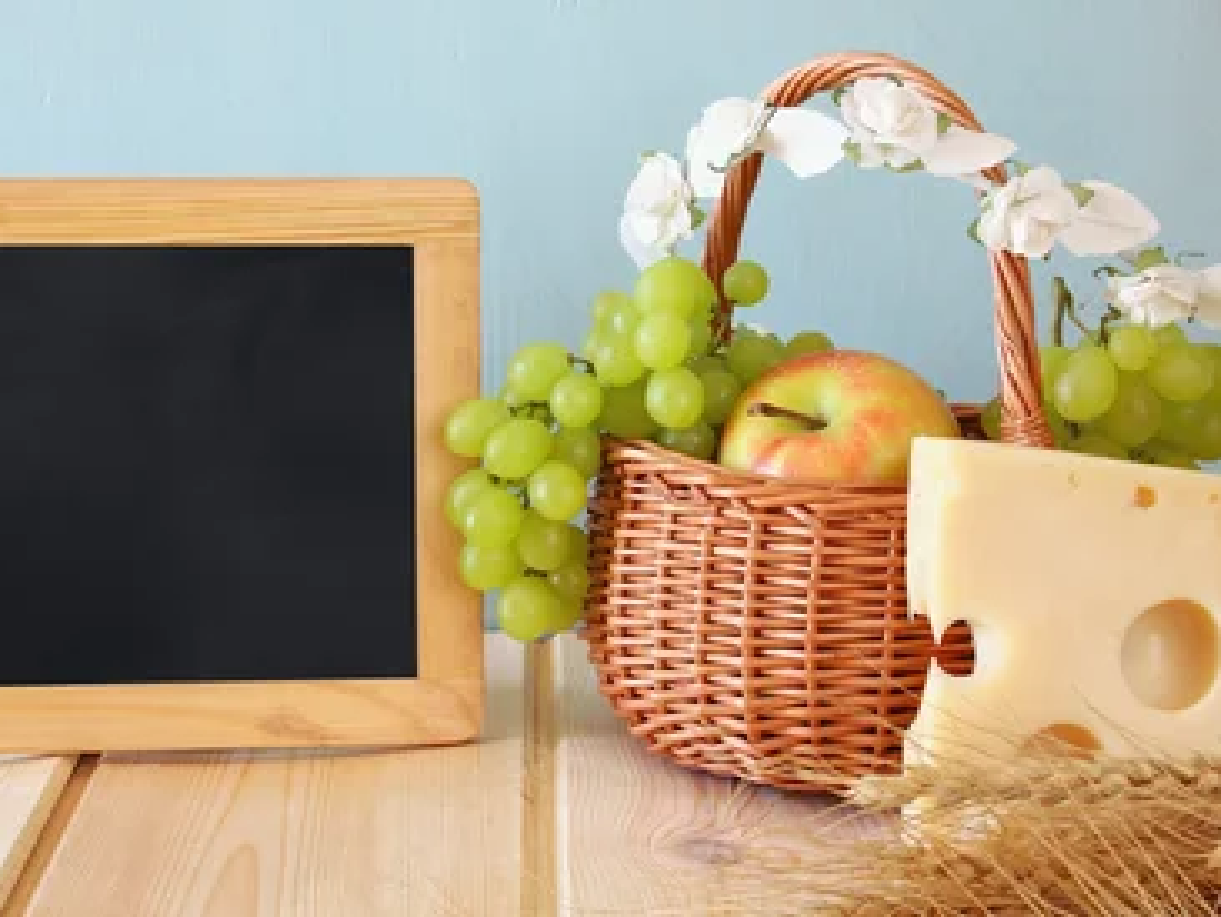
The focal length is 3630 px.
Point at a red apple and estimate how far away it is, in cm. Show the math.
Position in the image: (835, 421)
Endpoints: (725, 431), (952, 411)
Apparent size = sqrt((952 - 725)^2 + (431 - 411)^2) = 228 px
Real size: about 7.2 cm
Distance from the camera = focal length * real size / apparent size = 3630 * 7.2 / 228 = 114.6 cm
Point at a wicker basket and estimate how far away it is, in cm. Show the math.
Position in the image: (778, 561)
Endpoints: (718, 768), (912, 68)
Apparent size = sqrt((912 - 718)^2 + (768 - 68)^2) = 726 px
Real size: about 22.9 cm
Distance from the camera = focal length * real size / apparent size = 3630 * 22.9 / 726 = 114.5 cm
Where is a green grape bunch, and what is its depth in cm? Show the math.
Position in the image: (588, 405)
Endpoints: (458, 575), (752, 261)
Apparent size = sqrt((752 - 458)^2 + (575 - 261)^2) = 430 px
Real size: about 14.0 cm
Distance from the camera = focal length * real size / apparent size = 3630 * 14.0 / 430 = 118.2 cm
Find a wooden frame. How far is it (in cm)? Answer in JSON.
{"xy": [98, 221], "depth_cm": 119.6}
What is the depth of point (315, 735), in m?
1.212
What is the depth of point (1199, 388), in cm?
117.2
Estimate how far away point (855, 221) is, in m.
1.355
